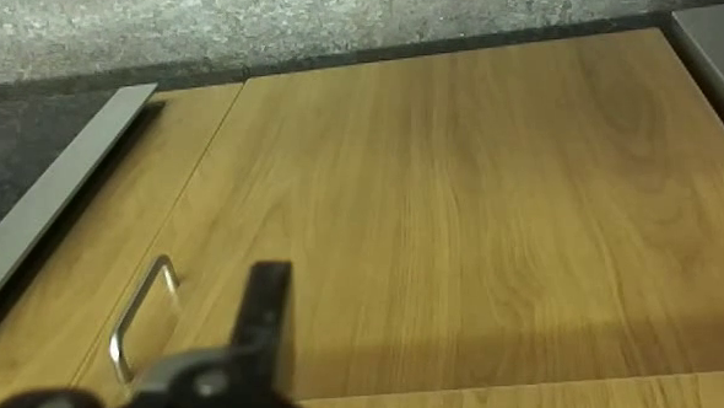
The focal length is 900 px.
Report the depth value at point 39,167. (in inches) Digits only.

32.3

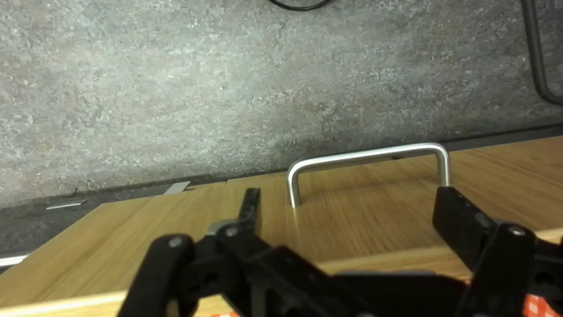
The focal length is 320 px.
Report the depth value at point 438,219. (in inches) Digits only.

6.1

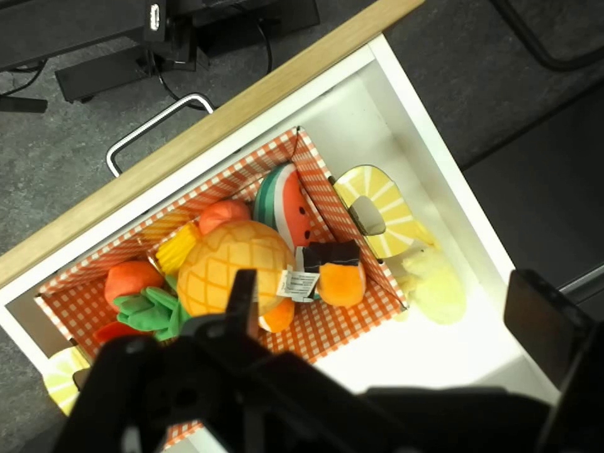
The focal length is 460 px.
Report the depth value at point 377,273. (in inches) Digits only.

15.4

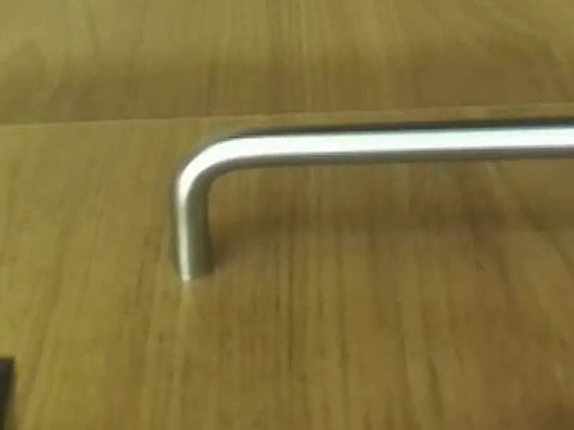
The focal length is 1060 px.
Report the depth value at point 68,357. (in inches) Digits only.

8.4

